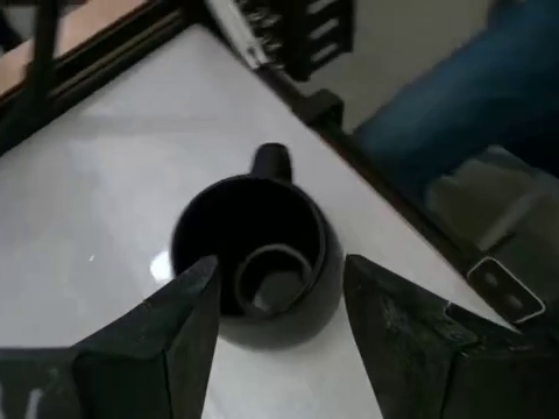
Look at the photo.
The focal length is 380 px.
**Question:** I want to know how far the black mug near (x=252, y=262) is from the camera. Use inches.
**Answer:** The depth is 11.7 in.

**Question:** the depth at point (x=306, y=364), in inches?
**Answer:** It's 10.7 in away.

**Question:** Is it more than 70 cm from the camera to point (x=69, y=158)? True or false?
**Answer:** False

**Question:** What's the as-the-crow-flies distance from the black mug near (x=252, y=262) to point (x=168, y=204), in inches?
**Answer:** Somewhere around 4.4 in.

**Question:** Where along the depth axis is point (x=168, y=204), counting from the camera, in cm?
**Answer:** 35.1 cm from the camera.

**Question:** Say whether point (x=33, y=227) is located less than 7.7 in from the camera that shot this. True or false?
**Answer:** False

